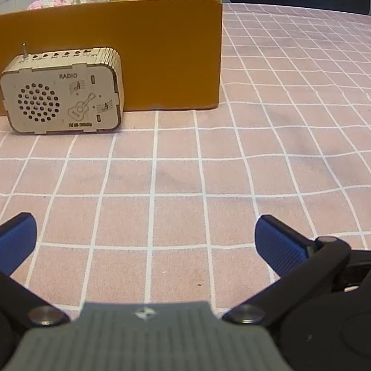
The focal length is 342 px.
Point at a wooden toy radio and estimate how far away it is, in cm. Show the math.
Position in the image: (64, 98)
Edges: (61, 50), (61, 131)
Apparent size = 131 − 50 = 81 px
True size ≈ 7.8 cm
Depth = focal length × true size / apparent size = 342 × 7.8 / 81 = 32.9 cm
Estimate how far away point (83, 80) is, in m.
0.295
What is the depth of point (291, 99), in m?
0.365
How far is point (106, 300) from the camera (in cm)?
18.4
